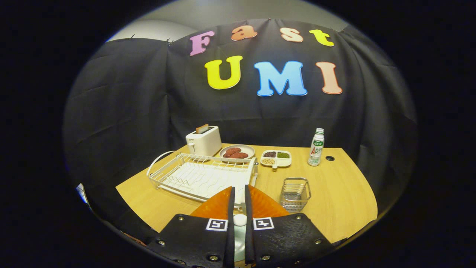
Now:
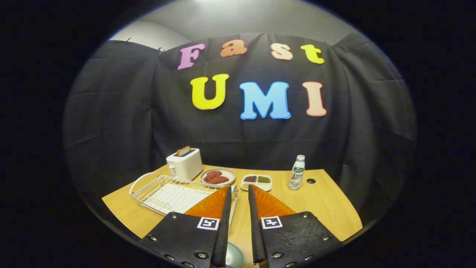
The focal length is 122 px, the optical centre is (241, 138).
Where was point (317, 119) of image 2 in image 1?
[334, 97]
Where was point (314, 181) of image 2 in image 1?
[333, 158]
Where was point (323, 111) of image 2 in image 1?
[339, 90]
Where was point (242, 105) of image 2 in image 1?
[258, 83]
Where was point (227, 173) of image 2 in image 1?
[246, 149]
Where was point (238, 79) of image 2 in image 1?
[252, 60]
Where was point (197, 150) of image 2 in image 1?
[215, 127]
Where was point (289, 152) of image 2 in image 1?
[308, 128]
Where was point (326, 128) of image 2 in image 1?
[343, 106]
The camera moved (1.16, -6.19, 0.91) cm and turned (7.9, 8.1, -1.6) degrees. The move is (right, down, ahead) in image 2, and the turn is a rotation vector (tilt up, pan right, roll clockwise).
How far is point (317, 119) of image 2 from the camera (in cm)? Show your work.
Match in image 1: (334, 97)
Lens distortion: too large to triangulate
Depth ≈ 73.6 cm
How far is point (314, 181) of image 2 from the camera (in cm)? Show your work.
Match in image 1: (333, 158)
Lens distortion: too large to triangulate
Depth ≈ 56.3 cm
